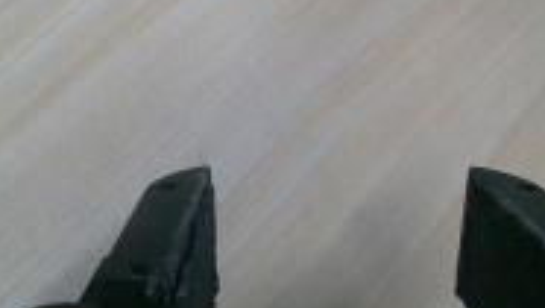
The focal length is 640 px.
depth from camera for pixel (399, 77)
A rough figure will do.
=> About 0.15 metres.
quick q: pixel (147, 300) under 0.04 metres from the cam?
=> No.
